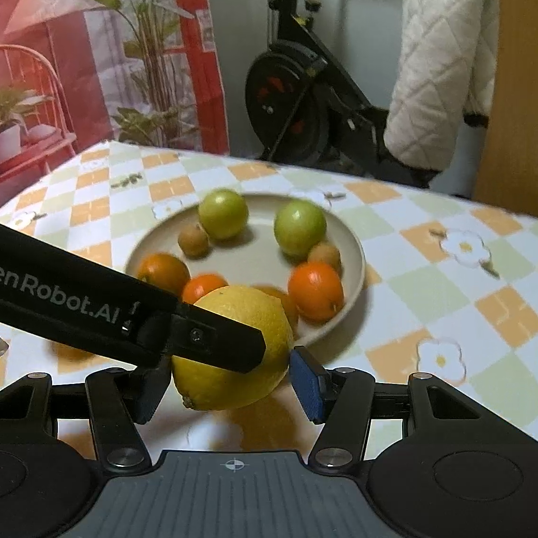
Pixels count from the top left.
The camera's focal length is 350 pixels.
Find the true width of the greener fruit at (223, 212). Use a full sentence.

The true width of the greener fruit at (223, 212) is 1.8 in.

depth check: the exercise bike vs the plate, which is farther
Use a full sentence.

Of the exercise bike and the plate, the one sitting further away is the exercise bike.

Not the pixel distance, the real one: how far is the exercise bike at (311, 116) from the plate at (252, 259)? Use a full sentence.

The distance from the exercise bike at (311, 116) to the plate at (252, 259) is 39.7 in.

